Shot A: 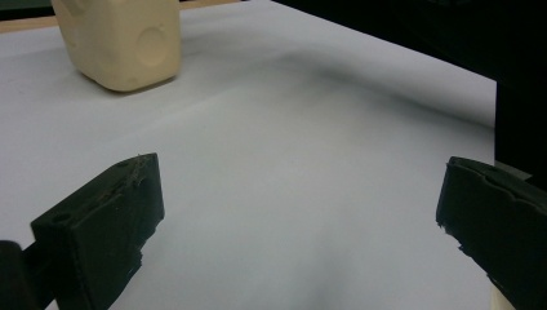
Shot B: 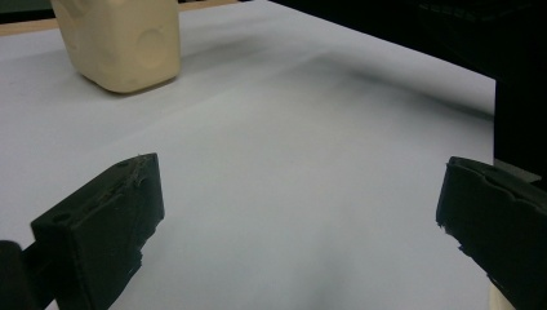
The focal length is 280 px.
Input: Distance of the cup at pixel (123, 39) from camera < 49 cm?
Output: Yes.
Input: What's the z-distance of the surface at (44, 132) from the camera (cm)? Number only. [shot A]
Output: 20.4
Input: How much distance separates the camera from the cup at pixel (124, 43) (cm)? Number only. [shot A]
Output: 22.5
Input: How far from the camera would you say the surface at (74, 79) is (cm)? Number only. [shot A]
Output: 26.3
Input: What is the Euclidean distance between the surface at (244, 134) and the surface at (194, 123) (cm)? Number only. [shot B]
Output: 4.6
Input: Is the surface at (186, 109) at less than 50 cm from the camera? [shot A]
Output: Yes.
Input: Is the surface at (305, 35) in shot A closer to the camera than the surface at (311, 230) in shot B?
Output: No.
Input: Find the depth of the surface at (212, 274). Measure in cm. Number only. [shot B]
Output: 14.9
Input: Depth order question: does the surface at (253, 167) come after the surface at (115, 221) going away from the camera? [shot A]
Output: Yes.
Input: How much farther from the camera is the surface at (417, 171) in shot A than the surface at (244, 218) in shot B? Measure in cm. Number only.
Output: 6.8
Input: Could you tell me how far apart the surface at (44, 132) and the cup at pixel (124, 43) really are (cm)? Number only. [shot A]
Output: 9.0
